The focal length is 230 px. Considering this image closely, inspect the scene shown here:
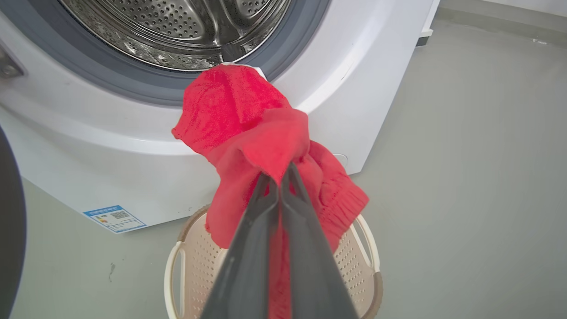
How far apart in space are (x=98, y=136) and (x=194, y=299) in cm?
28.8

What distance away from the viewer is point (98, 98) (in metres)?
0.282

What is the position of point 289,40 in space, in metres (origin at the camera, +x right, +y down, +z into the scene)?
(0.008, -0.156, 0.291)

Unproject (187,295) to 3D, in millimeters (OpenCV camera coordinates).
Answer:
(-149, 212, 349)

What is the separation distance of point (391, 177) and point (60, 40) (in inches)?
26.86

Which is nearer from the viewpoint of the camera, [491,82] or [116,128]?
[116,128]

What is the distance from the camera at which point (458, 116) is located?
2.481 feet

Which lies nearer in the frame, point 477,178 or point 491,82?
point 477,178

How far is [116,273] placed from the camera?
1.595 feet

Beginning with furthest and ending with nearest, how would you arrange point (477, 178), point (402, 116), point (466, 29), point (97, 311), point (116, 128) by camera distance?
point (466, 29)
point (402, 116)
point (477, 178)
point (97, 311)
point (116, 128)

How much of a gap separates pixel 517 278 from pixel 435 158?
32.7cm

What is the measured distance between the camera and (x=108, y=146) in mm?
318

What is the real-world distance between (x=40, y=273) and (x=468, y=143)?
1.184 metres

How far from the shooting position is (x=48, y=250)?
519mm

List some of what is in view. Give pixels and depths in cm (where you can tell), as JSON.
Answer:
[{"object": "cream basket", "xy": [359, 265], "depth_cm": 37.5}, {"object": "red fabric", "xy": [249, 128]}]

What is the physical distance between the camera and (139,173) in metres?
0.376

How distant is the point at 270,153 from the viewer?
0.330ft

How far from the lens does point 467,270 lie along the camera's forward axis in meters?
0.461
